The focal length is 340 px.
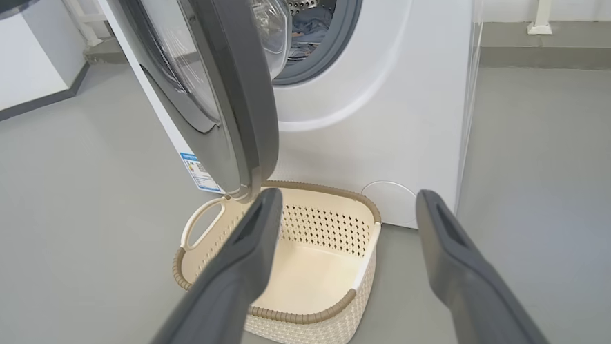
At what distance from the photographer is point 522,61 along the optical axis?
955mm

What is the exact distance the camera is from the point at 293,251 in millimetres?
634

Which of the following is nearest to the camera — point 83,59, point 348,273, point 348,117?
point 348,117

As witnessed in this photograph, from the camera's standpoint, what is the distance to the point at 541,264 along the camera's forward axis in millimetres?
496

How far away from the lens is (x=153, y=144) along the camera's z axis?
108.7cm

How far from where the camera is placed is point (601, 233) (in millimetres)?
508

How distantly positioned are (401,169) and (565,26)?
97.4 centimetres

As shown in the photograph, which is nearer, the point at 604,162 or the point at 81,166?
the point at 604,162

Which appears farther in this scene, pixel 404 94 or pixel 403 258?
pixel 403 258

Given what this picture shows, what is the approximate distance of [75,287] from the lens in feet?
2.29

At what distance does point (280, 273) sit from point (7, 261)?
644mm

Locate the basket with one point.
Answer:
(304, 316)

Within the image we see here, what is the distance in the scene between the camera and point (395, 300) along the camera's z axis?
51.1 cm

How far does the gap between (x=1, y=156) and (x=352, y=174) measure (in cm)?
136.3

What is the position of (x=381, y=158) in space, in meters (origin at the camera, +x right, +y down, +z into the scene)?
(0.117, -0.020, 0.511)

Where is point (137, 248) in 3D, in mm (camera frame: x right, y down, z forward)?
(-339, 155, 739)

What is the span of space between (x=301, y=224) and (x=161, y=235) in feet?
1.08

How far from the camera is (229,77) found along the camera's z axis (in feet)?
0.68
